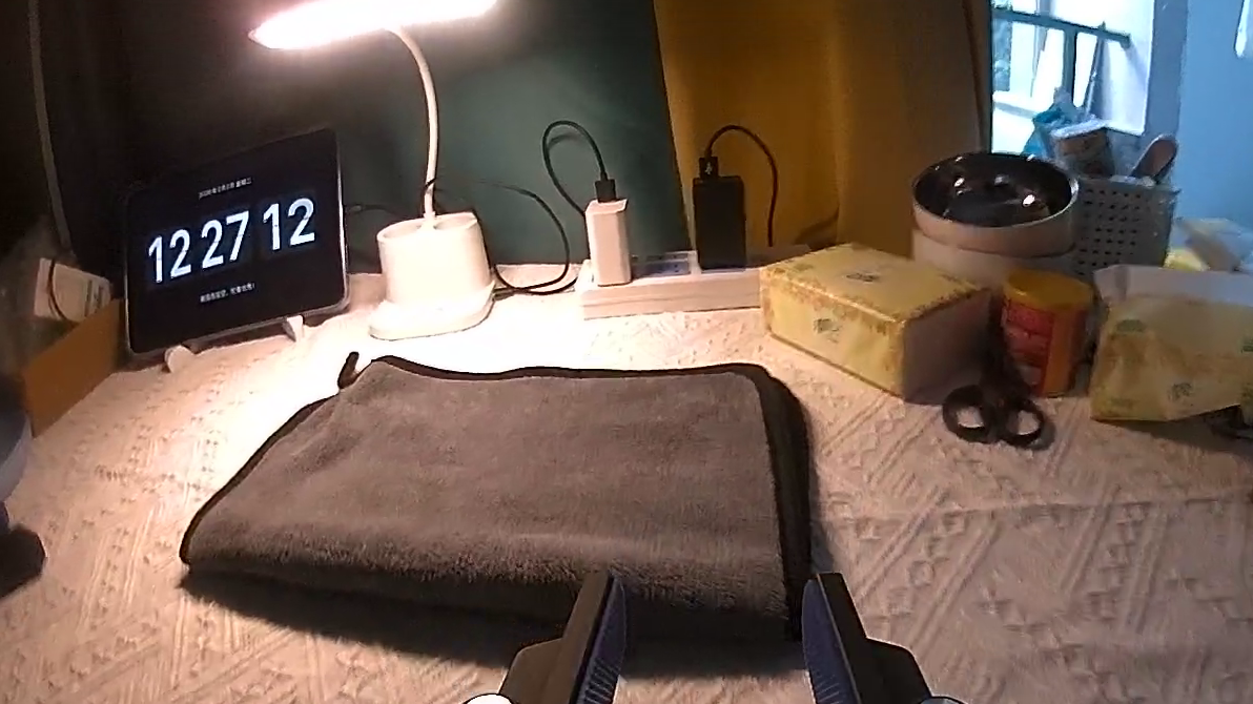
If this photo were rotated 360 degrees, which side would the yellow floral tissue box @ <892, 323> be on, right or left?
right

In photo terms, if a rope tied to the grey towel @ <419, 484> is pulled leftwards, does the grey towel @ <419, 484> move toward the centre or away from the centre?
away from the centre

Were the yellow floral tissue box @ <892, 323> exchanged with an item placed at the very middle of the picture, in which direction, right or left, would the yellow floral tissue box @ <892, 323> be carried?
left

